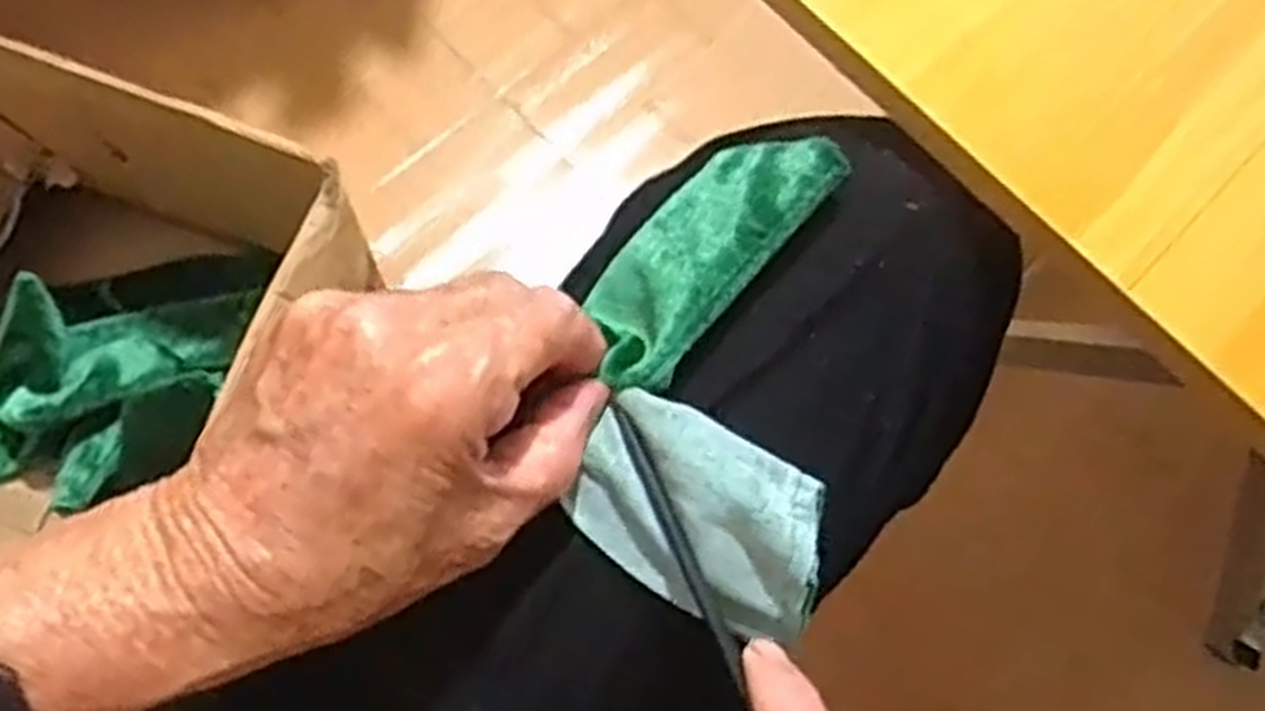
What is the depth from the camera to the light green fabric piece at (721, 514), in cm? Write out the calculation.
Opposite edges: (585, 448), (818, 584)
True size parallel to the image plane ≈ 7.9 cm
Size in the image = sqrt((818 - 585)^2 + (584 - 448)^2) = 270 px
Focal length ≈ 1120 px
Depth = focal length * true size / size in the image = 1120 * 7.9 / 270 = 32.8 cm
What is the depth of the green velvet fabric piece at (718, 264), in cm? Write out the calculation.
Opposite edges: (819, 135), (606, 385)
True size parallel to the image plane ≈ 10.2 cm
Size in the image = sqrt((819 - 606)^2 + (385 - 135)^2) = 328 px
Depth = focal length * true size / size in the image = 1120 * 10.2 / 328 = 34.8 cm
